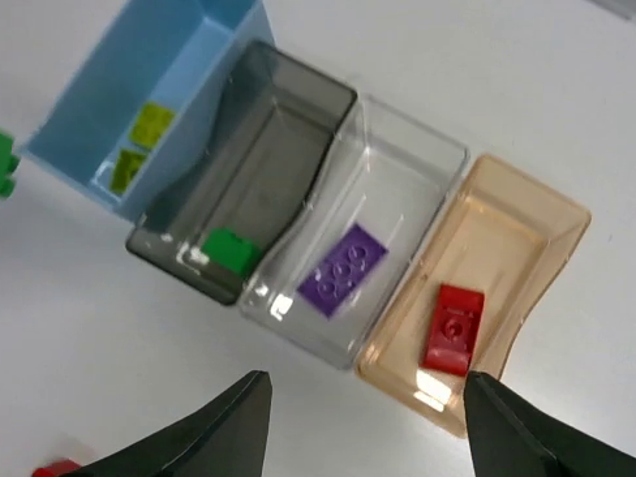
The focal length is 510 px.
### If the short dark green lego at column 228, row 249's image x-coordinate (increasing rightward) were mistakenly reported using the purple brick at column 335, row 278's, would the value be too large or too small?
too large

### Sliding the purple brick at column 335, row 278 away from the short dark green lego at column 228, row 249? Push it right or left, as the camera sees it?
right

